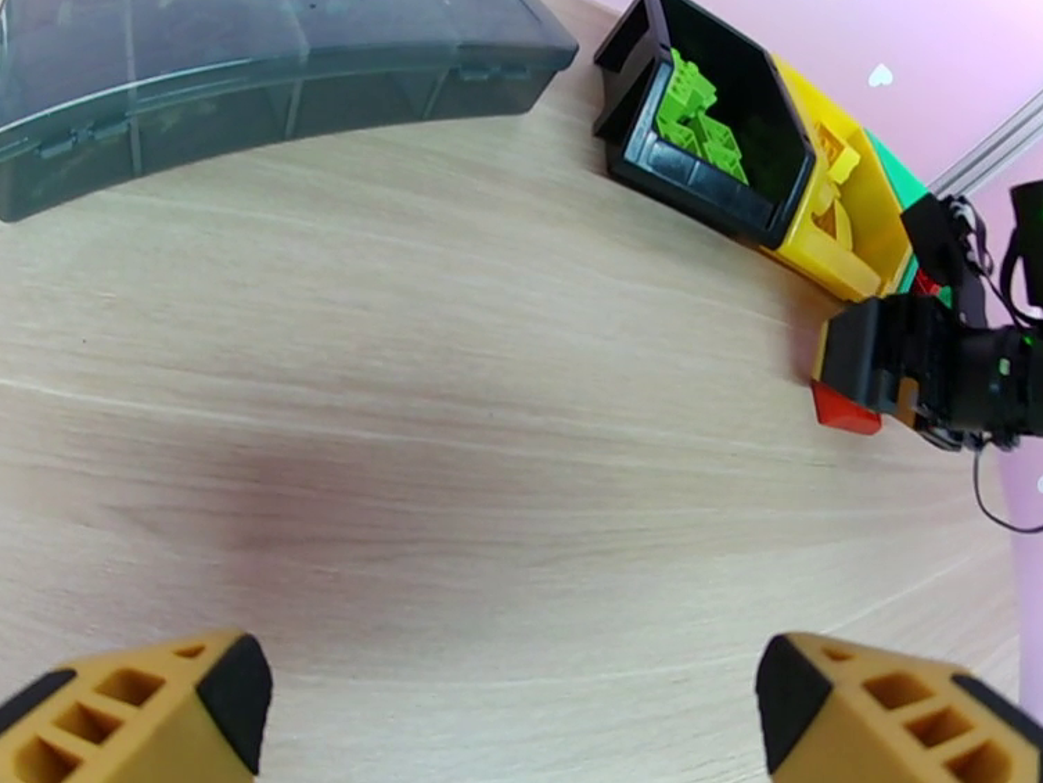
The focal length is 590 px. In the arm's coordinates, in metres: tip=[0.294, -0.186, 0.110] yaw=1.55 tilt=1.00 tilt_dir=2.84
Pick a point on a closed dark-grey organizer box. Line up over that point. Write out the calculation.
Closed dark-grey organizer box: pixel (256, 64)
Spot straight below the gripper: (386, 660)
Gap right in the picture ≈ -0.089 m
Gap up in the picture ≈ 0.194 m
Picture right, in the arm's axes = (cos(yaw), sin(yaw)) = (cos(1.55), sin(1.55)) = (0.021, 1.000)
Picture up, in the arm's axes = (-sin(yaw), cos(yaw)) = (-1.000, 0.021)
Move = gap right × picture right + gap up × picture up = -0.089 × (0.021, 1.000) + 0.194 × (-1.000, 0.021) = (-0.196, -0.085) m
New position = tip + move = (0.294, -0.186) + (-0.196, -0.085) = (0.098, -0.271) m
Distance to move = √((-0.196)² + (-0.085)²) = 0.214 m
Lined up before the move (within 0.02 m)? 0.214 ≥ 0.02, so no
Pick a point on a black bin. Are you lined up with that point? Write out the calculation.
Black bin: pixel (698, 183)
Spot straight below the gripper: (386, 660)
Gap right in the picture ≈ 0.135 m
Gap up in the picture ≈ 0.231 m
Picture right, in the arm's axes = (cos(yaw), sin(yaw)) = (cos(1.55), sin(1.55)) = (0.021, 1.000)
Picture up, in the arm's axes = (-sin(yaw), cos(yaw)) = (-1.000, 0.021)
Move = gap right × picture right + gap up × picture up = 0.135 × (0.021, 1.000) + 0.231 × (-1.000, 0.021) = (-0.228, 0.140) m
New position = tip + move = (0.294, -0.186) + (-0.228, 0.140) = (0.066, -0.046) m
Distance to move = √((-0.228)² + 0.140²) = 0.268 m
Lined up (within 0.02 m)? 0.268 ≥ 0.02, so no
